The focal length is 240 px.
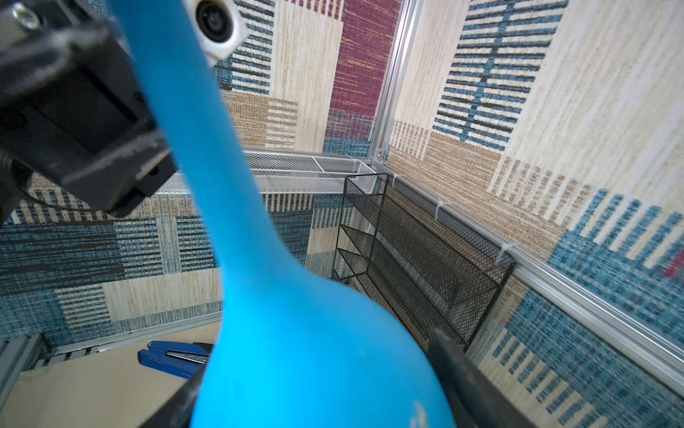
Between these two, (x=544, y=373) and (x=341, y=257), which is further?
(x=341, y=257)

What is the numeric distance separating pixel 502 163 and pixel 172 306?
784 millimetres

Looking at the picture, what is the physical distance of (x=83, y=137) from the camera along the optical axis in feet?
0.398

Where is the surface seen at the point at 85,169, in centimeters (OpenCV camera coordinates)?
(-11.4, -1.8, 10.8)

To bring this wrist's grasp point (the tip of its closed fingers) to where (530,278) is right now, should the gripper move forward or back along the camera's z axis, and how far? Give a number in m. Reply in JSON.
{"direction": "forward", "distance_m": 0.242}

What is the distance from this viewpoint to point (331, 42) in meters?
0.504

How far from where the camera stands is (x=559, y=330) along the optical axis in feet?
1.159

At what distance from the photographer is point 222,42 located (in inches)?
6.35

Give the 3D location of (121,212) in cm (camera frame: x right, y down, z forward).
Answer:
(-12.8, 0.1, 14.2)

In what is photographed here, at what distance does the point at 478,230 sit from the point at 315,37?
462 millimetres

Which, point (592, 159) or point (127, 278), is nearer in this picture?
point (592, 159)

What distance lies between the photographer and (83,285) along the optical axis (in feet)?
1.638

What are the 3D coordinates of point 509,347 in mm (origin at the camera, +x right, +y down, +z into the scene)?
(296, 221, 416)

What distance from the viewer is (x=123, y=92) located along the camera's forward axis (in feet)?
0.417

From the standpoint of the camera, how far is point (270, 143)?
0.542 m

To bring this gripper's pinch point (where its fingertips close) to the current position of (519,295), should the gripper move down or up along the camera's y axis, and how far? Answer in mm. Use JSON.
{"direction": "down", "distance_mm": 79}

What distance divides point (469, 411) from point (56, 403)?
2.239 ft

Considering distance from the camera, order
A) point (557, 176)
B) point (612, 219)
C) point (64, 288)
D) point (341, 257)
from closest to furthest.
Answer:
point (612, 219)
point (557, 176)
point (64, 288)
point (341, 257)

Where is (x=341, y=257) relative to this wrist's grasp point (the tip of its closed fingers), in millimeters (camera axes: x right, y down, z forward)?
(13, 96, 716)

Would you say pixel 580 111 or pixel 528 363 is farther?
pixel 528 363

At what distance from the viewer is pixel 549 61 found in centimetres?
33.4

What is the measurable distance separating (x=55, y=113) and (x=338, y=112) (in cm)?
52.1

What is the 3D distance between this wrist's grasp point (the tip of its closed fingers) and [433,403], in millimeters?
44

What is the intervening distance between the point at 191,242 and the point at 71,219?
198 millimetres

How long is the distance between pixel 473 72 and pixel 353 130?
0.925 ft

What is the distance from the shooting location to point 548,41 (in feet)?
1.095

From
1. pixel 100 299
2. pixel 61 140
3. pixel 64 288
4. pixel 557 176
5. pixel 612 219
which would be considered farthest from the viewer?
pixel 100 299
